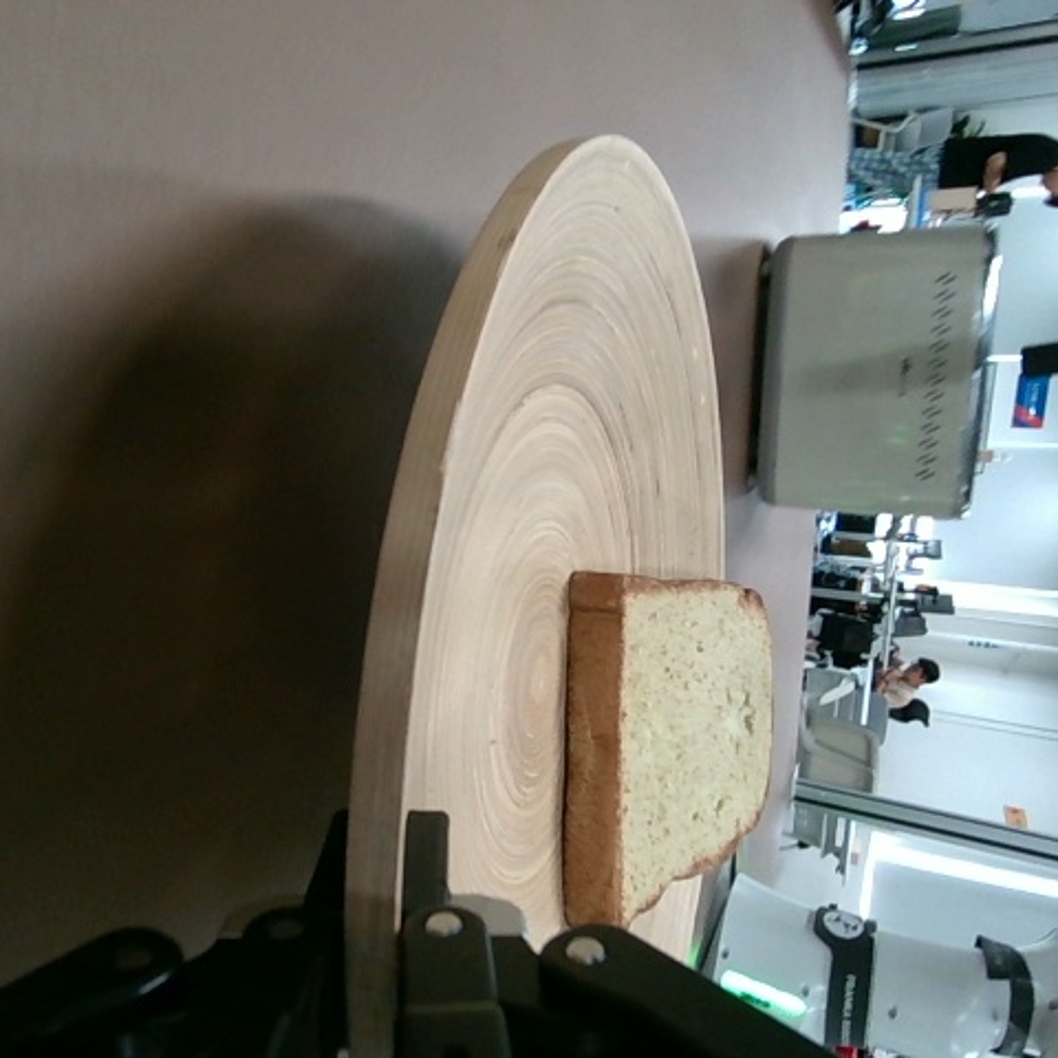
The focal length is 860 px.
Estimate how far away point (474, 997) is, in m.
0.096
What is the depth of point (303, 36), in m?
0.204
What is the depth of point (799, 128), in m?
0.864
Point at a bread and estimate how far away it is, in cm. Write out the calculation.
Location: (668, 655)
Edge pixels: (664, 890), (671, 584)
Apparent size = √((671 - 664)² + (890 - 584)²) = 306 px
Real size ≈ 10.6 cm
Distance from the camera = focal length · real size / apparent size = 860 · 10.6 / 306 = 29.8 cm
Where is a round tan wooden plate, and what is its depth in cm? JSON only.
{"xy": [560, 452], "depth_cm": 25.0}
